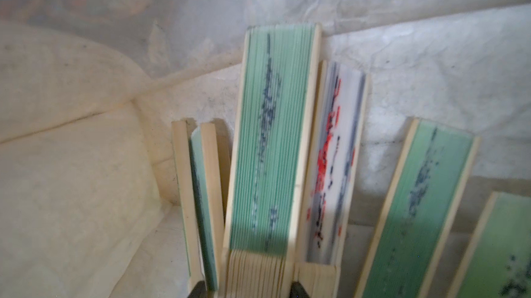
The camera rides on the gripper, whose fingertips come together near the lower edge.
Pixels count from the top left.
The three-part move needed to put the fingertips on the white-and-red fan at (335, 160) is 4 centimetres to the right, 5 centimetres up and 4 centimetres forward.
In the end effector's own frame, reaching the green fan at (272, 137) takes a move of 1 centimetre to the right, 6 centimetres up and 3 centimetres forward.
